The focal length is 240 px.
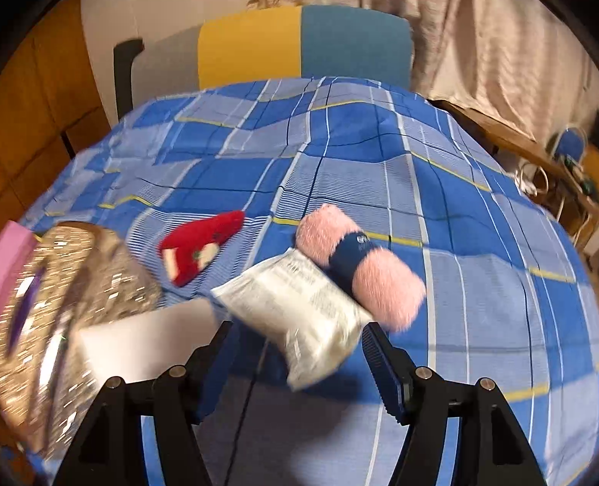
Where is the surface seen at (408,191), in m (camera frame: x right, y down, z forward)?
(0.143, -0.070, 0.285)

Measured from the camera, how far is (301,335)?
14.6cm

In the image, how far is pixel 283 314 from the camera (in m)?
0.158

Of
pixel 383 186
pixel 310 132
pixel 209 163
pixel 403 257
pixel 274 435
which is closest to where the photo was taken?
pixel 274 435

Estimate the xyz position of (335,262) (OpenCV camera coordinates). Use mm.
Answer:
(28, 16, 186)

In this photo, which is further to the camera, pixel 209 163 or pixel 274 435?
pixel 209 163

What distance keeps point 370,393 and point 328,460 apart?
2.34 inches

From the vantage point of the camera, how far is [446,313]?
0.178 metres

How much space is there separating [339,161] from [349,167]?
2.1 centimetres

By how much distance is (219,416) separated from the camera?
129 mm

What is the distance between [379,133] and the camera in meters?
0.341

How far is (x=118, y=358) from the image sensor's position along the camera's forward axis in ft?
0.286

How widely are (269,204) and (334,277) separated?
0.122 m

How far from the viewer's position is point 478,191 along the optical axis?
28.5 centimetres

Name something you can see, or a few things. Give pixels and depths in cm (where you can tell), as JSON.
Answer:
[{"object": "blue band", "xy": [359, 266]}, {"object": "white soft packet", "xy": [301, 312], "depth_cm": 15.8}, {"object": "silver box", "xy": [53, 320]}, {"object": "yellow-and-blue chair", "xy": [301, 45]}]

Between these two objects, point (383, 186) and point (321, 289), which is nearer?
point (321, 289)

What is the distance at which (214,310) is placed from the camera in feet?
0.602

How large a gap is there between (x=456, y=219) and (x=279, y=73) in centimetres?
73.4
